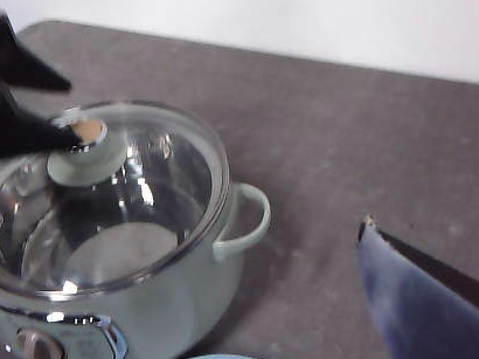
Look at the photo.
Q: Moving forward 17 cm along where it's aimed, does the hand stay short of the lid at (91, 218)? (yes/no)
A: Yes.
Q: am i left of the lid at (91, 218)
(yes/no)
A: No.
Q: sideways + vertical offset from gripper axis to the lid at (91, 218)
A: Left 8.9 cm, down 21.6 cm.
